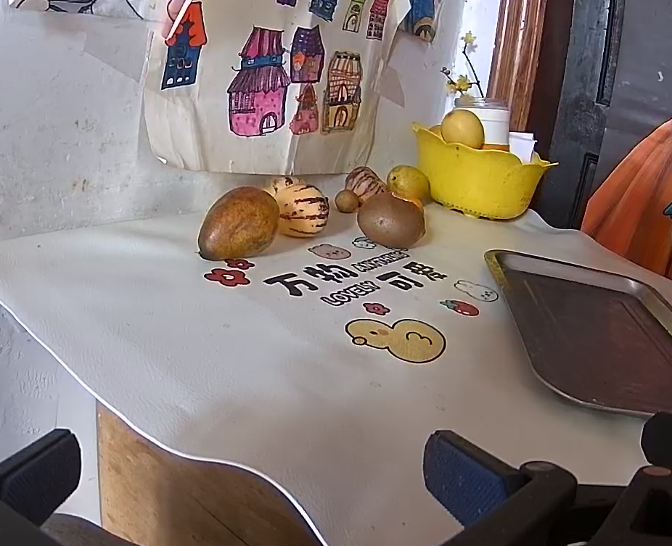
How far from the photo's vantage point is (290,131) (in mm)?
558

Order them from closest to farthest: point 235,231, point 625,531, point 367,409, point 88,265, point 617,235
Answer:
point 625,531
point 367,409
point 88,265
point 235,231
point 617,235

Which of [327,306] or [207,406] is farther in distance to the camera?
[327,306]

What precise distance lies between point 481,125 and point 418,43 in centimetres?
17.1

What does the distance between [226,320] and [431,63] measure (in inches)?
24.74

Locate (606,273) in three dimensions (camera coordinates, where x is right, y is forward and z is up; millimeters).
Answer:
(302, 544, 3)

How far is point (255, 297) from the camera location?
1.146ft

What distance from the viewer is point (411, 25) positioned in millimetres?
704

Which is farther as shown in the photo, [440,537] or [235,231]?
[235,231]

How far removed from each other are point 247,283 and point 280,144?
0.777 ft

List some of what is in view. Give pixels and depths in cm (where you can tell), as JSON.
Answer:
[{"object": "yellow bowl", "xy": [478, 179], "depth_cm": 68.3}, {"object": "striped melon", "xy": [304, 209], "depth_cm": 46.9}, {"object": "brown mango", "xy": [239, 222], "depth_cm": 38.4}, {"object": "metal tray", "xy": [601, 338], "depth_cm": 40.4}, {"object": "yellow-green fruit", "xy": [409, 183], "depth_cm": 69.1}, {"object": "wooden stand", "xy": [204, 505]}]

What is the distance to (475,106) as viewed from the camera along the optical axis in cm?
69.3

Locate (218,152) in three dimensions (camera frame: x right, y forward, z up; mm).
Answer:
(-107, 485, 113)

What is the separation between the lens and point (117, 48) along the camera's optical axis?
375 mm

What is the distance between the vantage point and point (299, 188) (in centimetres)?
47.7

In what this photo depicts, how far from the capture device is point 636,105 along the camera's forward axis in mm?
883

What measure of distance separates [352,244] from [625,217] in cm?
71.7

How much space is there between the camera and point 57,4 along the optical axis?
12.45 inches
